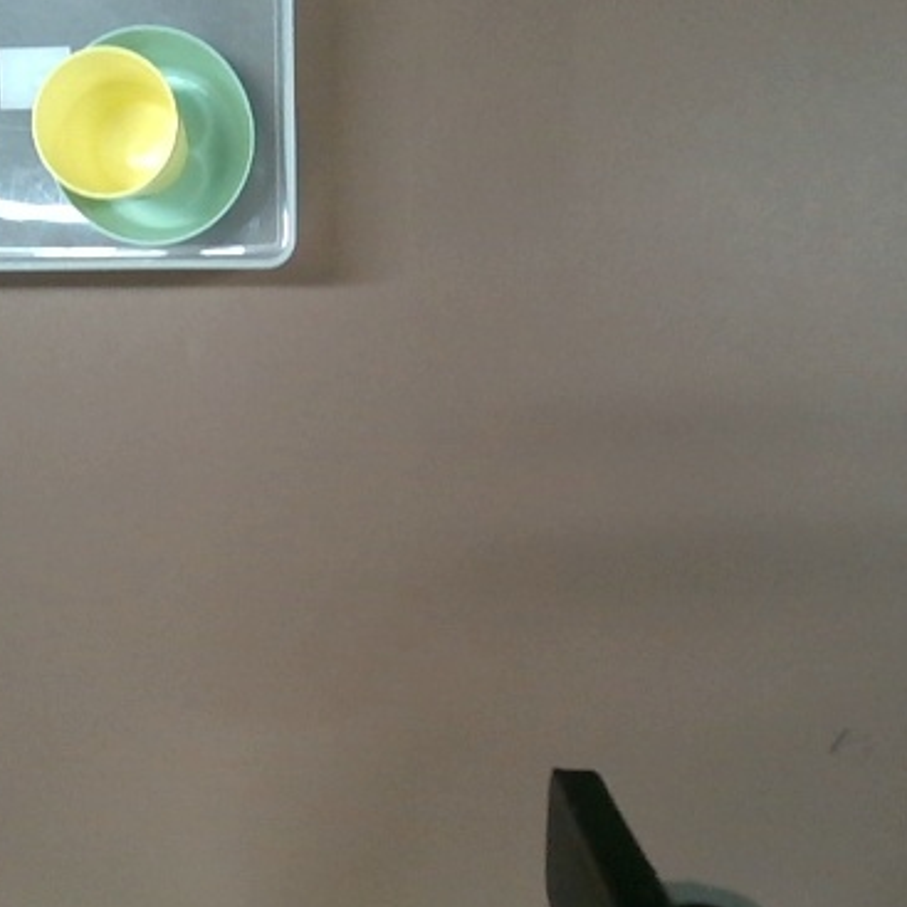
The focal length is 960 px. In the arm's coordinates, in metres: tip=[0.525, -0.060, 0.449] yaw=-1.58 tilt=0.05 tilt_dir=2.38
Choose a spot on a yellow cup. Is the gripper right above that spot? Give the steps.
Yellow cup: at (107, 119)
Spot straight below the gripper: (337, 472)
Gap right in the image ≈ -0.117 m
Gap up in the image ≈ 0.204 m
Image right, in the arm's axes = (cos(yaw), sin(yaw)) = (cos(-1.58), sin(-1.58)) = (-0.009, -1.000)
Image up, in the arm's axes = (-sin(yaw), cos(yaw)) = (1.000, -0.009)
Move = gap right · image right + gap up · image up = -0.117 · (-0.009, -1.000) + 0.204 · (1.000, -0.009) = (0.205, 0.115) m
Goal = tip + move = (0.525, -0.060) + (0.205, 0.115) = (0.730, 0.055) m
Distance to move = √(0.205² + 0.115²) = 0.235 m
Lined up (within 0.02 m)? 0.235 ≥ 0.02, so no
